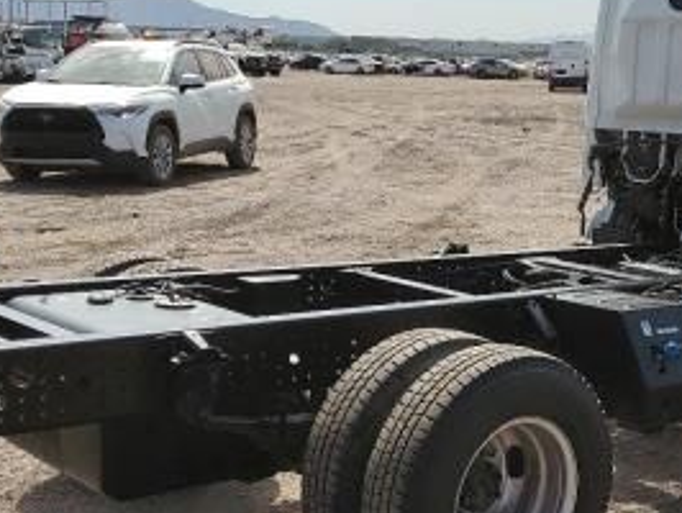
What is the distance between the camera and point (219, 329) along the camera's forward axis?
4.54 meters

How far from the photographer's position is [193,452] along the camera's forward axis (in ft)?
15.8

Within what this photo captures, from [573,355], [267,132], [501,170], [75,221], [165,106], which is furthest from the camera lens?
[267,132]

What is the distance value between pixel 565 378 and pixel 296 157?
17.2 m

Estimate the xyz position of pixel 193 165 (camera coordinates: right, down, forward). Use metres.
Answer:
(-2.01, -1.25, 20.18)

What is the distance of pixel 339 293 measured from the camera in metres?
6.03

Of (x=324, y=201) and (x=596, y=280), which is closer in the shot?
(x=596, y=280)

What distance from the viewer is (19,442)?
16.4ft

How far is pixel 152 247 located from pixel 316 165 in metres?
8.07

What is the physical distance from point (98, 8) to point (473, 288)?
210 feet

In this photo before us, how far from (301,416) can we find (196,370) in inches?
20.6

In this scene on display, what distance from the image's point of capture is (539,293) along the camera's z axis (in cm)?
541

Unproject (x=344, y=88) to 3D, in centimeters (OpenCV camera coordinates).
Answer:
(17, -560, 4829)

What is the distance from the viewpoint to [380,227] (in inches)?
558

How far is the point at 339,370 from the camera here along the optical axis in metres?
4.85

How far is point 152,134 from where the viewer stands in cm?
1702

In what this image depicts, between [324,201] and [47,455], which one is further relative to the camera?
[324,201]

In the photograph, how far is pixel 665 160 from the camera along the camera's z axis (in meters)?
7.40

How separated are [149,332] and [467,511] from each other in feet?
3.80

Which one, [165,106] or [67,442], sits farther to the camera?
[165,106]

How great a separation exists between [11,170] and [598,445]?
13712 mm

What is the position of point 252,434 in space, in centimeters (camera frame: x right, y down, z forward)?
(-28, 57, 460)

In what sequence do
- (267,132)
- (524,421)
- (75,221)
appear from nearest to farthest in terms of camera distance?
(524,421) < (75,221) < (267,132)
